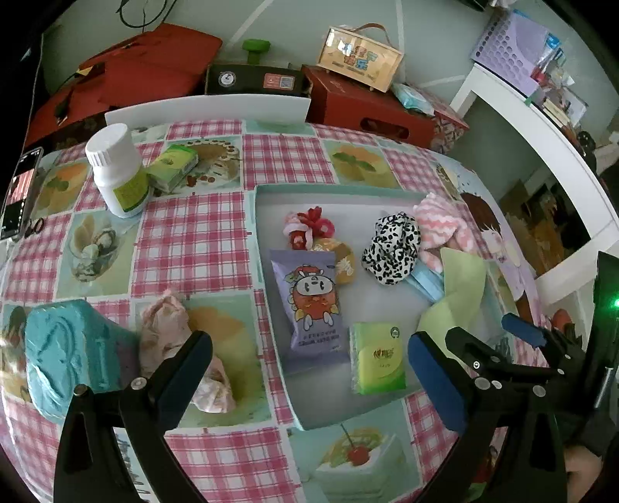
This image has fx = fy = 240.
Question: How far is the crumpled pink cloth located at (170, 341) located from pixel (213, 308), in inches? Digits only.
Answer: 2.0

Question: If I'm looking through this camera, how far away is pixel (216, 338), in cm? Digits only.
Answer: 18.4

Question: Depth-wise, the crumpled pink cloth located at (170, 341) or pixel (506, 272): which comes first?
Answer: crumpled pink cloth located at (170, 341)

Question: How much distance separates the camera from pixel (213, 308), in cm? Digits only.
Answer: 19.5

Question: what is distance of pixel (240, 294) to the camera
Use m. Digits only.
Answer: 0.207

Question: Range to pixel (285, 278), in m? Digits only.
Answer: 0.184

